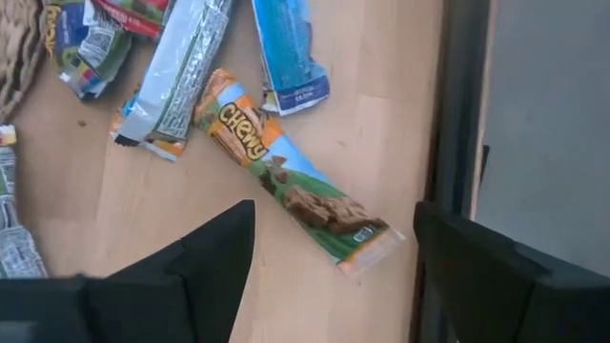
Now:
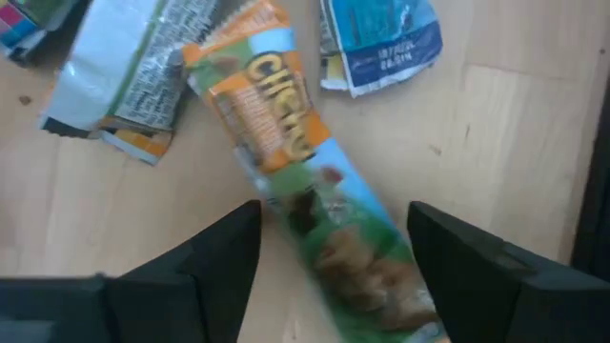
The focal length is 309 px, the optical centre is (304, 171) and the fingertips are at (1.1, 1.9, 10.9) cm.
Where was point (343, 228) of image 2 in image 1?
[291, 186]
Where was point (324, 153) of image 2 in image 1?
[274, 148]
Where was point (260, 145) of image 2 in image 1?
[235, 155]
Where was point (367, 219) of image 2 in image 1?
[305, 179]
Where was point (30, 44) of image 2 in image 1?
[96, 90]
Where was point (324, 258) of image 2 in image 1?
[288, 202]
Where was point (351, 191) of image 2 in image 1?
[291, 166]
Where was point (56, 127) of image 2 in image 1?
[122, 140]
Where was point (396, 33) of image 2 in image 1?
[303, 82]
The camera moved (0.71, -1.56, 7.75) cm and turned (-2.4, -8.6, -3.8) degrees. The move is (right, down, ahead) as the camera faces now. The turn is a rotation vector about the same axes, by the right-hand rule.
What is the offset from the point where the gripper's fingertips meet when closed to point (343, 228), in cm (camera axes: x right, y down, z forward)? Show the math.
Same point in image 1: (291, 186)
Lens distortion: small
Without the rotation = (291, 186) rotated by (2.4, 8.6, 3.8) degrees = (337, 174)
Parallax in y = 174 - 228 = -54 px
Pixels from centre = 174 - 171 = 3 px
Depth = (focal length * move down - pixels from centre * move ahead) / parallax = (309 * (-1.56) - 3 * 7.75) / (-54) = (-482.04 - 23.25) / (-54) = -505.29 / (-54) = 9.4 cm
Right of the camera = (x - centre x) * depth / focal length = (343 - 304) * 9.4 / 309 = 1.2 cm
Down from the camera = (y - centre y) * depth / focal length = (228 - 171) * 9.4 / 309 = 1.7 cm
From the fingertips = (right, down, depth) - fingertips = (1.2, 1.7, 9.4) - (1.1, 1.9, 10.9) = (0.1, -0.2, -1.5) cm
Would the fingertips close on that exact spot? yes
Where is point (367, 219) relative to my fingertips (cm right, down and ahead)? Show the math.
Same point in image 1: (305, 179)
Lens distortion: small
Without the rotation = (305, 179) rotated by (2.4, 8.6, 3.8) degrees = (352, 168)
Parallax in y = 168 - 219 = -51 px
Pixels from centre = 168 - 171 = -3 px
Depth = (focal length * move down - pixels from centre * move ahead) / parallax = (309 * (-1.56) - (-3) * 7.75) / (-51) = (-482.04 - (-23.25)) / (-51) = -458.79 / (-51) = 9.0 cm
Right of the camera = (x - centre x) * depth / focal length = (367 - 304) * 9.0 / 309 = 1.8 cm
Down from the camera = (y - centre y) * depth / focal length = (219 - 171) * 9.0 / 309 = 1.4 cm
From the fingertips = (right, down, depth) - fingertips = (1.8, 1.4, 9.0) - (1.1, 1.9, 10.9) = (0.7, -0.5, -1.9) cm
Would the fingertips close on that exact spot? maybe
